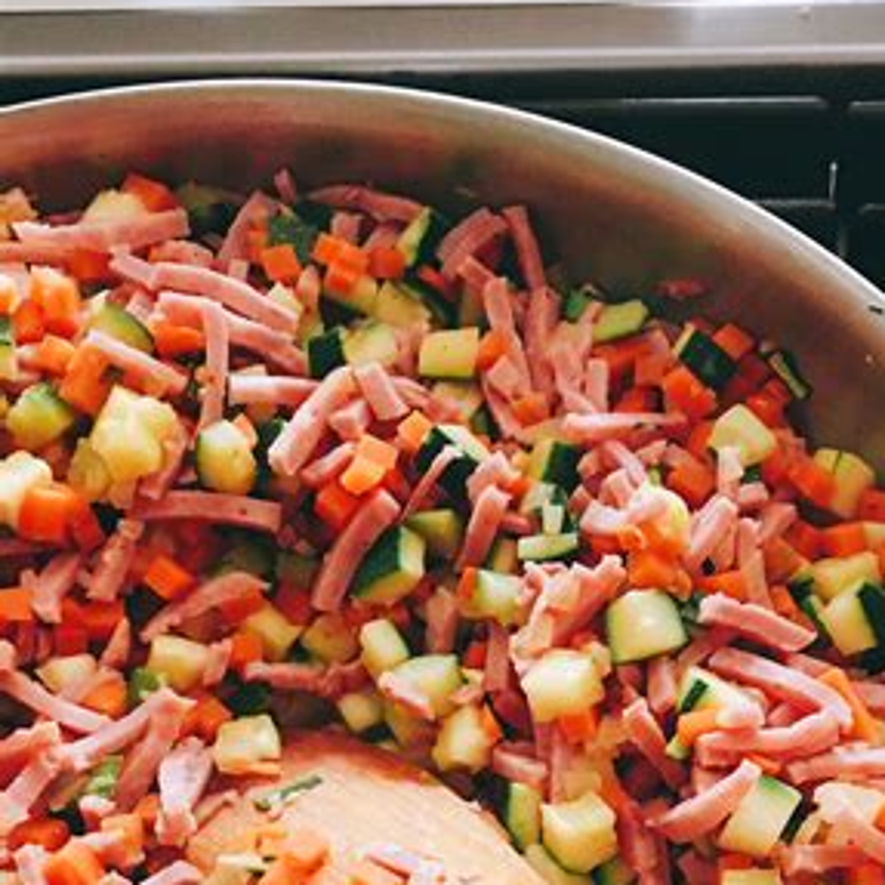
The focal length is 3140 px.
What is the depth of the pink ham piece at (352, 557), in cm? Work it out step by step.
Endpoints: (391, 493), (313, 610)
Actual size: about 2.4 cm
Size in the image = sqrt((391 - 313)^2 + (610 - 493)^2) = 141 px
Distance = focal length * actual size / size in the image = 3140 * 2.4 / 141 = 53.4 cm
